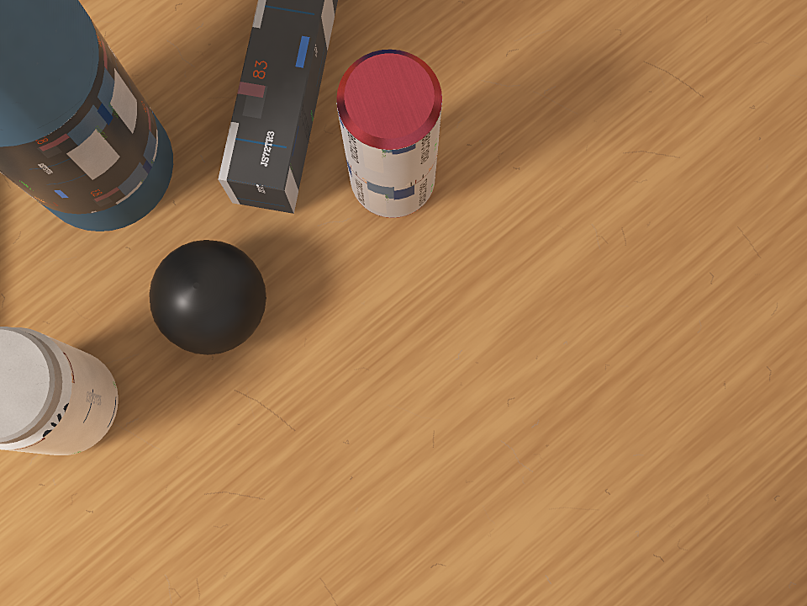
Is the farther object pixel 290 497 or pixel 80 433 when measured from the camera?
pixel 290 497

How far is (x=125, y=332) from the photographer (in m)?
0.608

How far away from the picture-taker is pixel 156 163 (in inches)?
23.32

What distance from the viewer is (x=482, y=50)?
64.2 centimetres

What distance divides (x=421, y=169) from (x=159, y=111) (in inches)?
7.71

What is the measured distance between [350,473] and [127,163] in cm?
22.0

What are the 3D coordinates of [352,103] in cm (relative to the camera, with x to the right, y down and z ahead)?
(-2.5, -9.9, 49.3)

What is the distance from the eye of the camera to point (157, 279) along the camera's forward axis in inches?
21.96

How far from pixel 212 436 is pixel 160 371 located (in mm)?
51

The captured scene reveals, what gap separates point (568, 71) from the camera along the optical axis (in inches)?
25.14

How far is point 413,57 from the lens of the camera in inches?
19.66

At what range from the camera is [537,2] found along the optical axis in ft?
2.125

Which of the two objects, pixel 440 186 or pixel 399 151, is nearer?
pixel 399 151

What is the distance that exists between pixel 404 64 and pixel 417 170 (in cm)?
6.4

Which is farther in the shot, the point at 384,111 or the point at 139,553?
the point at 139,553

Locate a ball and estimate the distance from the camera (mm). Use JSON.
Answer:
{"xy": [207, 297], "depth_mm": 545}

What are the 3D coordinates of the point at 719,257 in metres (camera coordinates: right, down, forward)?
(0.196, -0.028, 0.616)

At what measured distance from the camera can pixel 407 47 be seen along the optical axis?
25.28 inches
